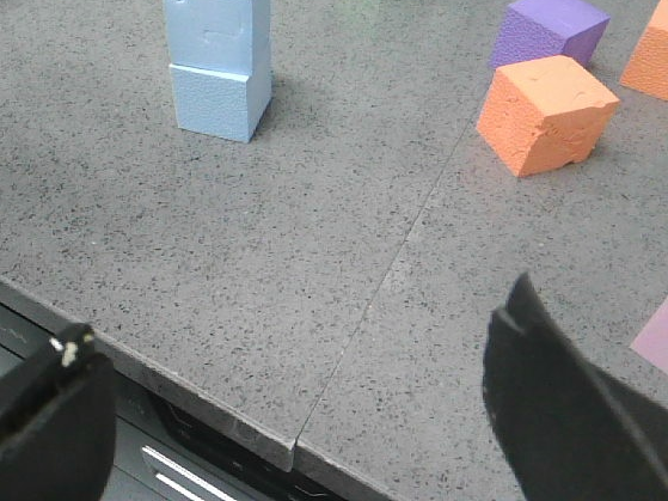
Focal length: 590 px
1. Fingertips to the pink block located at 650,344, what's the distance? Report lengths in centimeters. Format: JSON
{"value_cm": 30.7}
